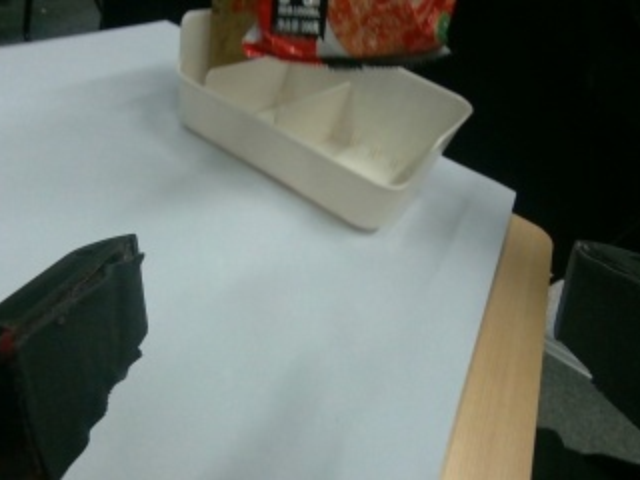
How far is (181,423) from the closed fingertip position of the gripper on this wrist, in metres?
0.141

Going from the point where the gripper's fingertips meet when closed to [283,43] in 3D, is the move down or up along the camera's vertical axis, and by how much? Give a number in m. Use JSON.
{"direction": "up", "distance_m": 0.123}

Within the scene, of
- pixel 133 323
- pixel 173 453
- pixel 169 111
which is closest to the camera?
pixel 133 323

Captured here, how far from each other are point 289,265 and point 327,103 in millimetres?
173

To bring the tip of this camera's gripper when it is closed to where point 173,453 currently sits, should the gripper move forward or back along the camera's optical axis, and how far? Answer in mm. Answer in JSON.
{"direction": "forward", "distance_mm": 80}

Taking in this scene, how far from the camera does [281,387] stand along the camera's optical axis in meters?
0.233

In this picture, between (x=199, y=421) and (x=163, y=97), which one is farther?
(x=163, y=97)

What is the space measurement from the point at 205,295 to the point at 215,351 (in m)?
0.040

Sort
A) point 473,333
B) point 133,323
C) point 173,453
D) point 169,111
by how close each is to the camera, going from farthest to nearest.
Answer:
point 169,111
point 473,333
point 173,453
point 133,323

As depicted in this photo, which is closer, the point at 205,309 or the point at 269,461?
the point at 269,461

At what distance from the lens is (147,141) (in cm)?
36.5

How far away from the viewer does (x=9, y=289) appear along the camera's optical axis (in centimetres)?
22.7

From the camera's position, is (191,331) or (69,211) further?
(69,211)

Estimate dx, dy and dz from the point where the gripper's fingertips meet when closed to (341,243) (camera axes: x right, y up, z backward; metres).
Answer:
(0.009, 0.005, -0.226)

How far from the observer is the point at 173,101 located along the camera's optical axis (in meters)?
0.426

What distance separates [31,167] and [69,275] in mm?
290

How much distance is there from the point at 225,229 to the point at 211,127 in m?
0.110

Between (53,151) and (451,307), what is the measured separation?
12.58 inches

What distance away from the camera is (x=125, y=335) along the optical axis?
0.259 ft

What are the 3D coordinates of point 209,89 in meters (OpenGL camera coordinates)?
(-0.093, 0.127, -0.362)

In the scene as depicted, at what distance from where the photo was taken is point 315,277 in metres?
0.304

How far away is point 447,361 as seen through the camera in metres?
0.282

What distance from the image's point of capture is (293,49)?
254 millimetres

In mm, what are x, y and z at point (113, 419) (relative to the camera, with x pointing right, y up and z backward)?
(-95, -82, -196)

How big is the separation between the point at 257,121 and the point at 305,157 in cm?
4.8

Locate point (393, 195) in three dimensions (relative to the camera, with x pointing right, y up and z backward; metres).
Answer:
(0.054, 0.033, -0.323)

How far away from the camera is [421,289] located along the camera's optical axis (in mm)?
327
